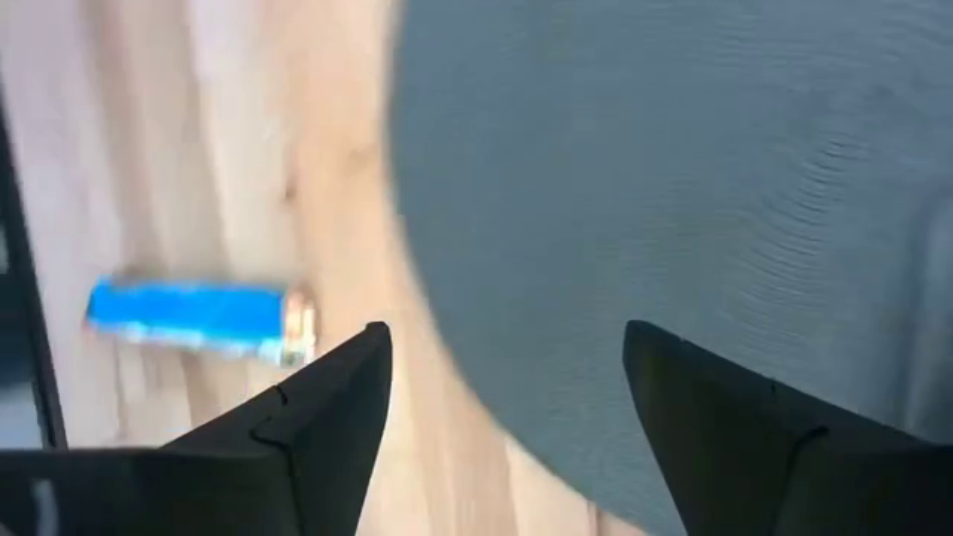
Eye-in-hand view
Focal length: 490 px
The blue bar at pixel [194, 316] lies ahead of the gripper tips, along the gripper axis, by 11.6 cm.
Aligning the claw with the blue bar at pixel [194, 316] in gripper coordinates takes 14.7 cm left and 5.0 cm down.
